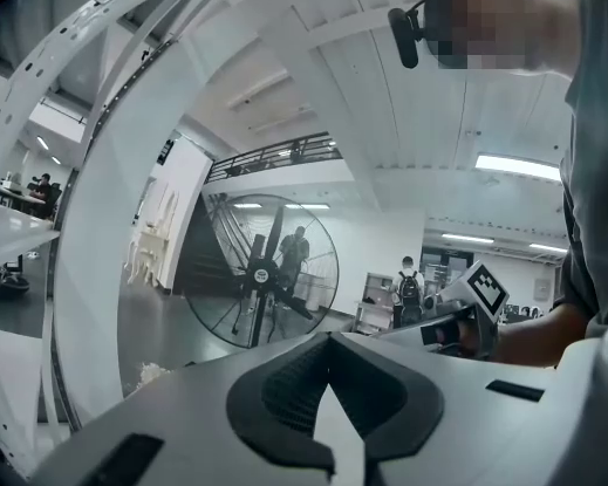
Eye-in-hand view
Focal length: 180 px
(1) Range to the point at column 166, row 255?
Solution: 2292 millimeters from the camera.
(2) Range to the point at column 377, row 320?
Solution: 2960 millimeters from the camera.
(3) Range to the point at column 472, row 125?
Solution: 1130 millimeters from the camera.
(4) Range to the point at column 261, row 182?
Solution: 3609 millimeters from the camera.
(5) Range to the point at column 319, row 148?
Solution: 3458 millimeters from the camera.
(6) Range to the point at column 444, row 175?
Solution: 1998 millimeters from the camera.
